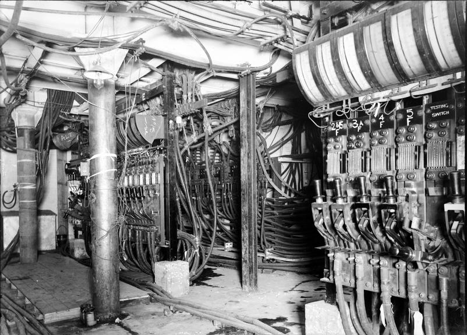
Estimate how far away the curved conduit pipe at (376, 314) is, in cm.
280.3
